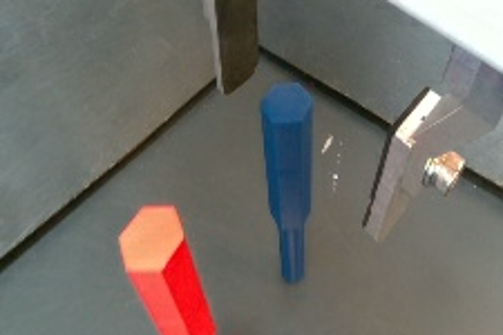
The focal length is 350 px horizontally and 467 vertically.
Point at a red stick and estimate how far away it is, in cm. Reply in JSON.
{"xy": [157, 260], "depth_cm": 11.3}
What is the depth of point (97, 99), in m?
0.268
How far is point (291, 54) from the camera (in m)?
0.331
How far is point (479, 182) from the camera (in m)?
0.252
